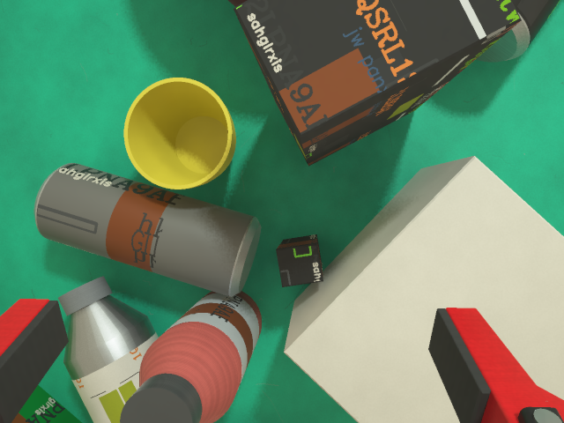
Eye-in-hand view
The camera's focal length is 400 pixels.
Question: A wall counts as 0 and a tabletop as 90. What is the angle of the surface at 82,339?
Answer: 58°

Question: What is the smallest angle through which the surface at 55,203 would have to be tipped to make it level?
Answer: 6°

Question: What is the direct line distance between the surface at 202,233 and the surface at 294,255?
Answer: 5.6 centimetres

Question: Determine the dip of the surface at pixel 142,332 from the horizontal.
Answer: 77°

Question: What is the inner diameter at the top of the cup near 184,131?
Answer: 5.8 centimetres

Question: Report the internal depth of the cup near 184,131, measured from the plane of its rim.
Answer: 5.2 centimetres

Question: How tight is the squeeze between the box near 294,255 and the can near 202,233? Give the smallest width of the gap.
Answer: 1.6 centimetres

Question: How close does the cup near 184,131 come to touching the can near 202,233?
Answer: 0.8 centimetres

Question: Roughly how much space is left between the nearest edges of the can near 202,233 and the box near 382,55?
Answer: 4.8 centimetres

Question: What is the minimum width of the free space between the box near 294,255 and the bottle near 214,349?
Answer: 3.3 centimetres

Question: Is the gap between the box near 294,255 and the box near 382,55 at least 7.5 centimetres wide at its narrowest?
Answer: no

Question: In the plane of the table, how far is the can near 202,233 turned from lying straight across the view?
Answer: 16°

